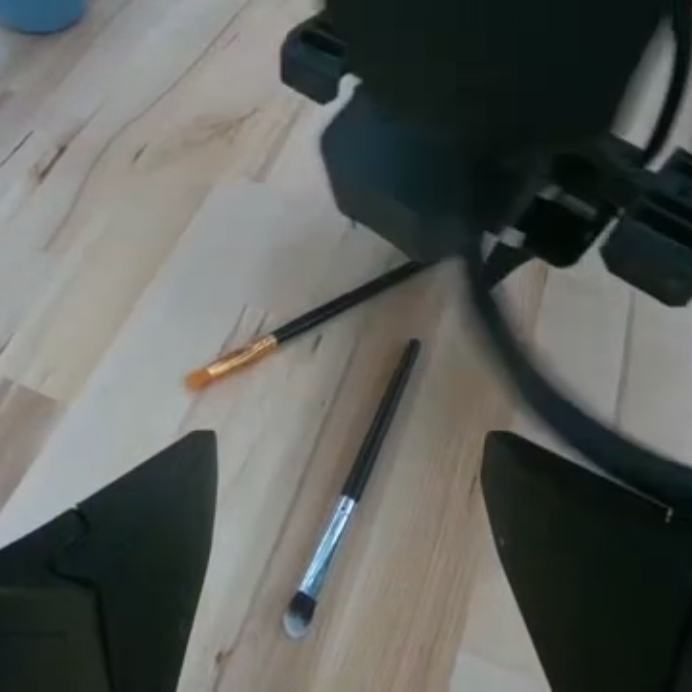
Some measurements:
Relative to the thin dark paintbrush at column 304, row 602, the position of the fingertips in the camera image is higher.
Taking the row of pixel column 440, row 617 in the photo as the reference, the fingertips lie above it.
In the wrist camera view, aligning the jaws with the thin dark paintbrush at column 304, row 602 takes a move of 11mm left and 107mm down.
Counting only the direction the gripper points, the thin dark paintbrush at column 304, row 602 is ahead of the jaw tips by 84mm.
